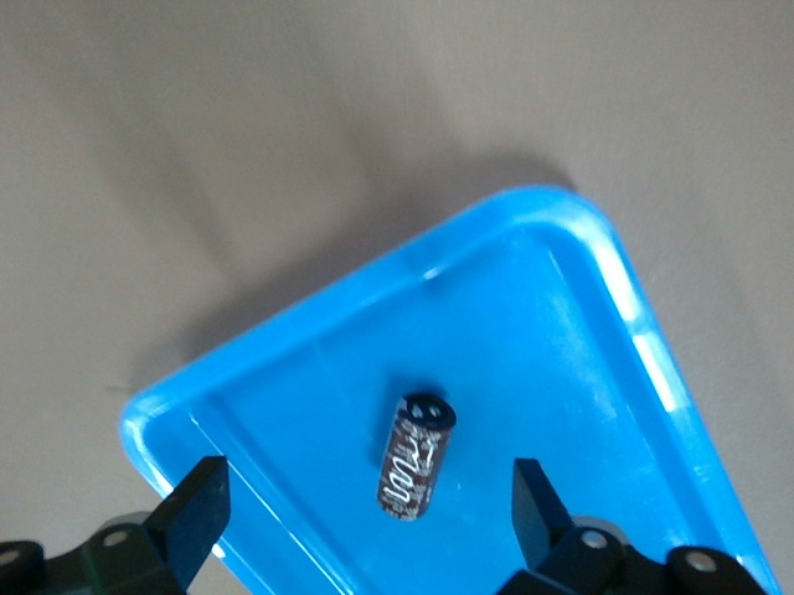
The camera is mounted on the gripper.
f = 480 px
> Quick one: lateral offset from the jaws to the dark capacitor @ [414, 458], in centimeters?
right by 1.7 centimeters
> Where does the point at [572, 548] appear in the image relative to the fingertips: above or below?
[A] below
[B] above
A
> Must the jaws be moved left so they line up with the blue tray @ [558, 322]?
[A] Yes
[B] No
B
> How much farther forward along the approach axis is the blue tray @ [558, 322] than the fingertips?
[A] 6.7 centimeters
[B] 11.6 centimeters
A
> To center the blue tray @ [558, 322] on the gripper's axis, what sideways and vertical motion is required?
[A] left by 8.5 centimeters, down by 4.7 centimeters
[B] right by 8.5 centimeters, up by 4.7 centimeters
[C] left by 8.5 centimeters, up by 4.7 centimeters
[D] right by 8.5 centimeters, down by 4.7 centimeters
B
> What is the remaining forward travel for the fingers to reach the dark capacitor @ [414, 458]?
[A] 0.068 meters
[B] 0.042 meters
A
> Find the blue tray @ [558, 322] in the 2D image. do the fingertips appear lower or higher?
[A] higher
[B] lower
B
